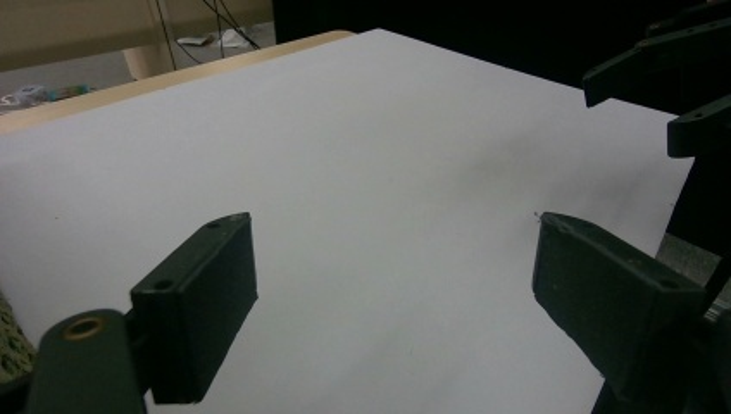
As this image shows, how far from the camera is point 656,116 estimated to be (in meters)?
0.47

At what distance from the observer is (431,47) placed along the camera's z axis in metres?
0.61

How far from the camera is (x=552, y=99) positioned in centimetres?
48.4

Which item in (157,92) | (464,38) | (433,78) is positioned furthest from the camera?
(464,38)

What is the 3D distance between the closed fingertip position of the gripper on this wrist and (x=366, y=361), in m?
0.12

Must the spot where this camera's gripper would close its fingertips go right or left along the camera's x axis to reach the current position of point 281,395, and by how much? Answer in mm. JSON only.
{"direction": "left", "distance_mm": 52}

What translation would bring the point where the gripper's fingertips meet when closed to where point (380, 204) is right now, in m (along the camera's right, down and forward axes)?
(0.002, -0.009, 0.191)

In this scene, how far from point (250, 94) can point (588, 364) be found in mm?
419

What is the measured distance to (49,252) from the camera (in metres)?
0.25

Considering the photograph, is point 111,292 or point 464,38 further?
point 464,38

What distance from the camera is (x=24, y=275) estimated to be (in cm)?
23.1

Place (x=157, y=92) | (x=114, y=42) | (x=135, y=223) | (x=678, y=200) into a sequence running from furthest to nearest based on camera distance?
(x=114, y=42) > (x=157, y=92) > (x=678, y=200) > (x=135, y=223)

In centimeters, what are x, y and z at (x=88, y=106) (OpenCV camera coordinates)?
(-32.9, -12.0, 44.0)

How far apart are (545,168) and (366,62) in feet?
0.99

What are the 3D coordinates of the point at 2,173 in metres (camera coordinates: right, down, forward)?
(-0.298, -0.027, 0.305)

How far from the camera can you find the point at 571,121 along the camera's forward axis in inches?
17.36

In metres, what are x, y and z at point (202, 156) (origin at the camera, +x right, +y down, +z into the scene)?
(-0.149, -0.046, 0.341)

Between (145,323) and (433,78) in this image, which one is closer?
(145,323)

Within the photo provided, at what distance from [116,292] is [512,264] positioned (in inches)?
10.20

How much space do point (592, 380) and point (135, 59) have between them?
2122mm

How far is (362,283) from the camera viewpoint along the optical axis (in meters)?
0.24

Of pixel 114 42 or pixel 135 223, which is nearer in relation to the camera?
pixel 135 223

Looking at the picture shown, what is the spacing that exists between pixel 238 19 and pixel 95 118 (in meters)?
1.47

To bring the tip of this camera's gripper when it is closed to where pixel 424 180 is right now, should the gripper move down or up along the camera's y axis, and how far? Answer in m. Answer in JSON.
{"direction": "up", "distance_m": 0.031}

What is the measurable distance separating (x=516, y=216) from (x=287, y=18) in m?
1.38

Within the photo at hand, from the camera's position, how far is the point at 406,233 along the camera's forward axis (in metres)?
0.28

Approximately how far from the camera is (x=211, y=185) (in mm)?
310
